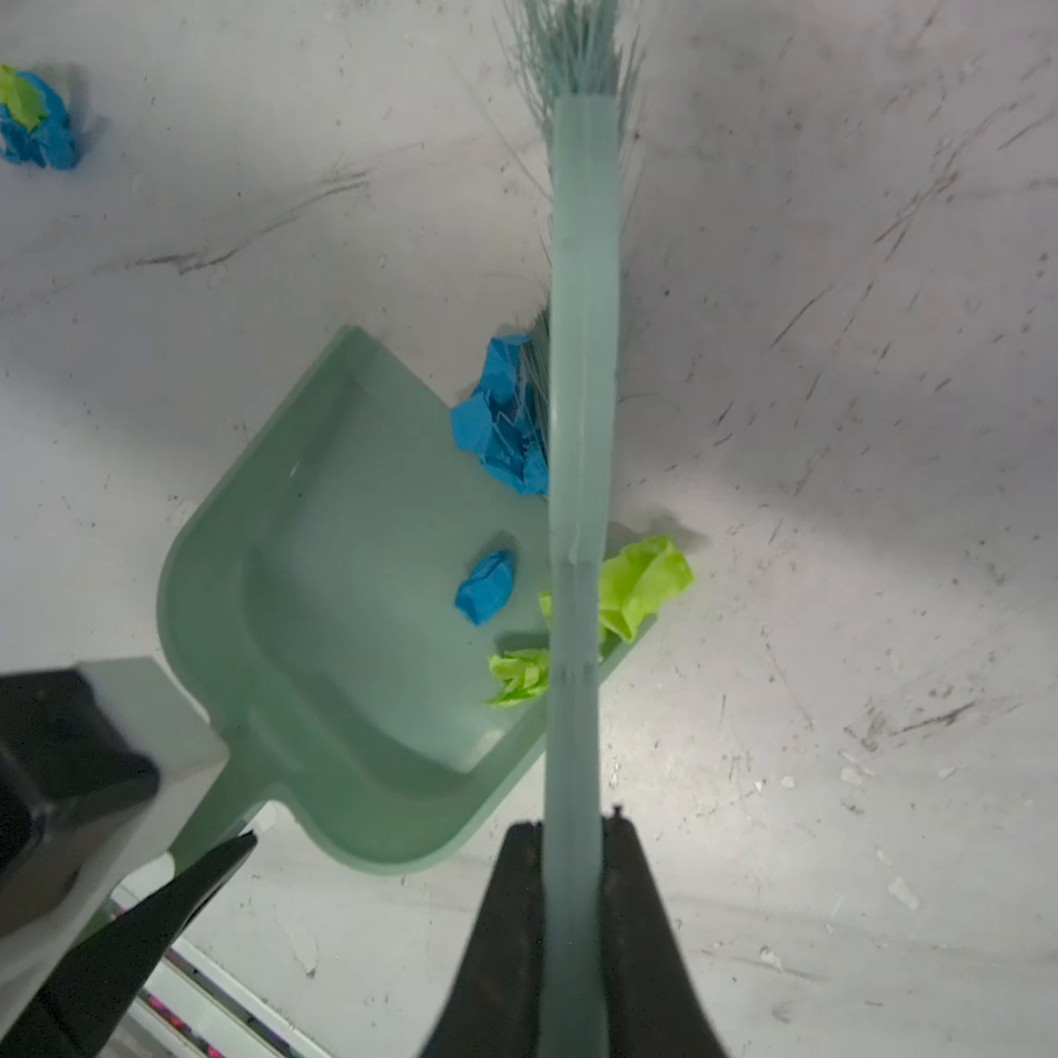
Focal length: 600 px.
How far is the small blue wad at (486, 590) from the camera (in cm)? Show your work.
True size: about 2.6 cm
Edges: (465, 617), (514, 556)
Size in the image = sqrt((514 - 465)^2 + (617 - 556)^2) = 78 px
Depth = focal length * true size / size in the image = 600 * 2.6 / 78 = 20.0 cm
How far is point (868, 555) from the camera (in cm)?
17.6
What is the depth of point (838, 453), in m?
0.176
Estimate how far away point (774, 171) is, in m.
0.175
